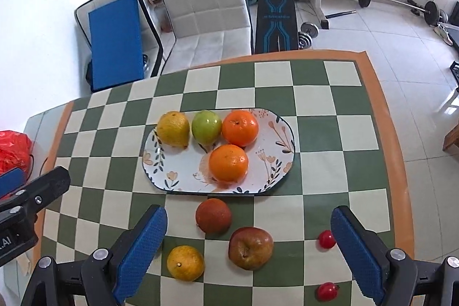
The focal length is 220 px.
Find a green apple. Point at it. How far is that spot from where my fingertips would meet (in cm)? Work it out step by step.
Where the fingertips would meet: pixel (249, 208), depth ≈ 12.9 cm
Green apple: pixel (206, 126), depth ≈ 37.1 cm
Forward = object depth − fingertip depth = 37.1 − 12.9 = 24.2 cm
Right of the fingertips ≈ -7.1 cm
Down from the fingertips ≈ -7.1 cm
Distance = √(forward² + right² + down²) = √(24.2² + (-7.1)² + (-7.1)²) = 26.2 cm
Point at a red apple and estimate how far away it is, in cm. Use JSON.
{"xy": [250, 250], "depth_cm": 28.1}
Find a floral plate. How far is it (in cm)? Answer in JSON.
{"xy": [178, 170], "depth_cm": 39.3}
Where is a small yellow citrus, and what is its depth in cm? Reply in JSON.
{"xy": [186, 265], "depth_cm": 28.1}
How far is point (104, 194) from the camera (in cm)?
39.9
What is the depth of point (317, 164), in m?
0.375
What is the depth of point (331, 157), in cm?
37.6
